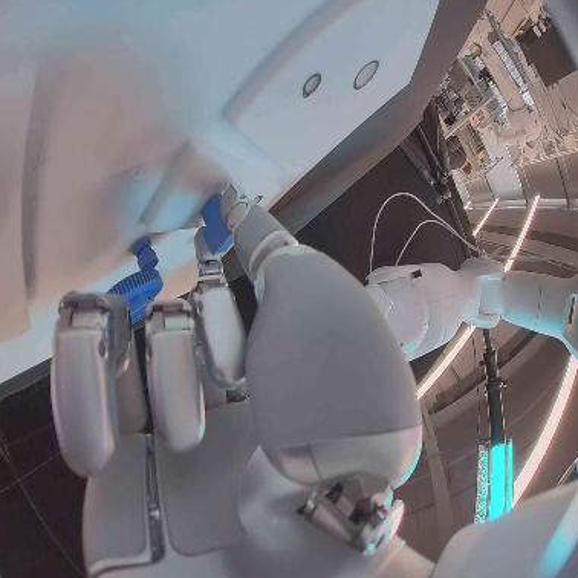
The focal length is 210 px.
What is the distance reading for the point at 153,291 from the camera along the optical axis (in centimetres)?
15.3

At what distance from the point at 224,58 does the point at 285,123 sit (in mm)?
57

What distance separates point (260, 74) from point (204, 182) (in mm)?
57

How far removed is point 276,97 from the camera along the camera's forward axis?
80 millimetres

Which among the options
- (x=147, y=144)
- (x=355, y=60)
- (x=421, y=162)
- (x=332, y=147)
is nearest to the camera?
(x=147, y=144)

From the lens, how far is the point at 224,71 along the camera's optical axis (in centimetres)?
5.7

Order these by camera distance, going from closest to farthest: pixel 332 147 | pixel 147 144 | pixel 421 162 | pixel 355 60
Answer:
pixel 147 144 < pixel 355 60 < pixel 332 147 < pixel 421 162

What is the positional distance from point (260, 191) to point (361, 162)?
0.313 metres

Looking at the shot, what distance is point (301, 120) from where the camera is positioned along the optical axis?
112 millimetres

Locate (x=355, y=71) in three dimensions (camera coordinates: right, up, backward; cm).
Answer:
(4.4, 10.3, -9.4)

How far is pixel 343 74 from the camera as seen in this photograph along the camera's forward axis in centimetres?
9.1

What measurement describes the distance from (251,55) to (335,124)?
0.110 m

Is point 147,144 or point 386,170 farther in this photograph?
point 386,170

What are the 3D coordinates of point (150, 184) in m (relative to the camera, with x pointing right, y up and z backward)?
(-0.064, 0.039, -0.077)

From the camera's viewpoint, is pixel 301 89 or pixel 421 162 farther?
pixel 421 162

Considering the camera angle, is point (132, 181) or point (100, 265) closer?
point (132, 181)

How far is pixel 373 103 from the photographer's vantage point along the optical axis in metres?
0.153

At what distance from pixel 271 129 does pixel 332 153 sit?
148mm

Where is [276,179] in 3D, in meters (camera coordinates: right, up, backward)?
(-0.010, 0.077, -0.172)

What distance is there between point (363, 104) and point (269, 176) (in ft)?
0.317

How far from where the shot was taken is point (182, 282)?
25.0cm

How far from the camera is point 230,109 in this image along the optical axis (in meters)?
0.075

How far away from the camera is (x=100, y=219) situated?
6.6 cm
